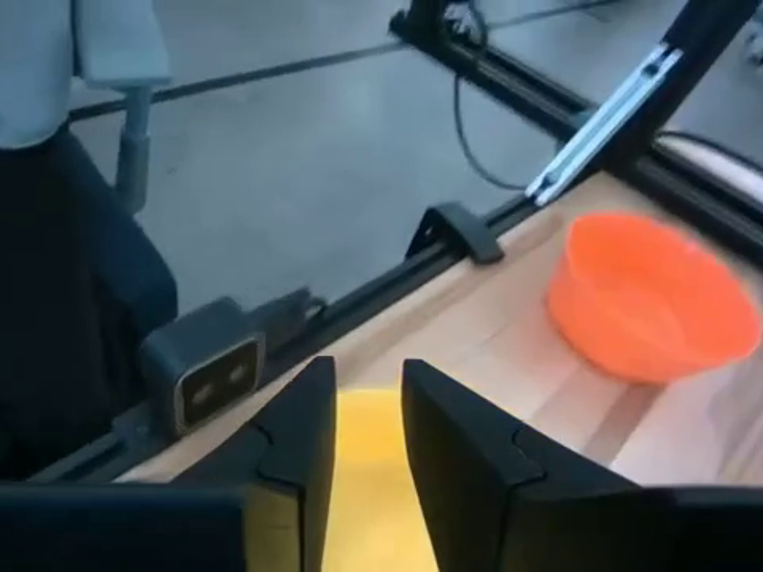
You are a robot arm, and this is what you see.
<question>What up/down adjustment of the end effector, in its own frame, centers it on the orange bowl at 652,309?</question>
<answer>3.0 in down</answer>
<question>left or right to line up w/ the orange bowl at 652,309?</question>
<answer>right</answer>
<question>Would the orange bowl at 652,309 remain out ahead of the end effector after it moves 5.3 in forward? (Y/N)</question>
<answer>Y</answer>
